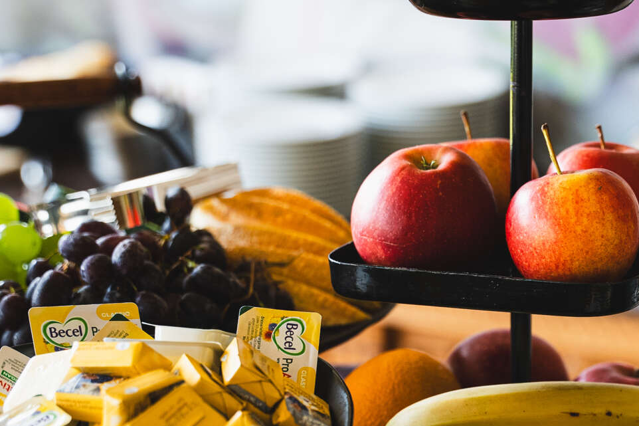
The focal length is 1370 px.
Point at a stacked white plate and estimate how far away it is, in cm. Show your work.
Location: (290, 146)
Endpoints: (198, 129), (363, 158)
Apparent size = sqrt((363 - 198)^2 + (158 - 129)^2) = 168 px
Physical size: about 18.8 cm
Distance from the camera = focal length * physical size / apparent size = 1370 * 18.8 / 168 = 153.3 cm
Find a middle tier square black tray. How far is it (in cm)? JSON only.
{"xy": [519, 288], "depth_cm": 66.6}
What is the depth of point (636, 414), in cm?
72.1
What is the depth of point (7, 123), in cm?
191.0
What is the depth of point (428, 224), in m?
0.680
